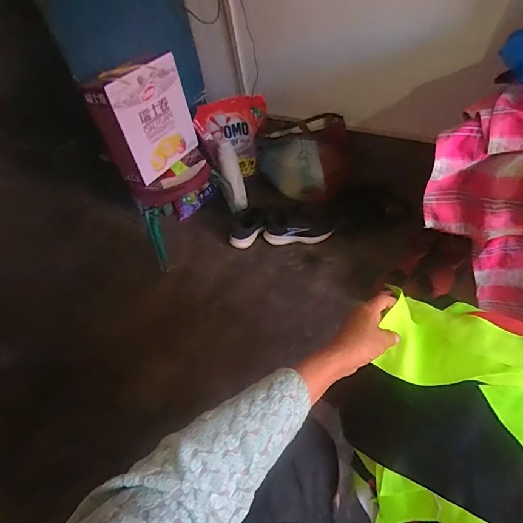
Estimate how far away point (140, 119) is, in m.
1.010
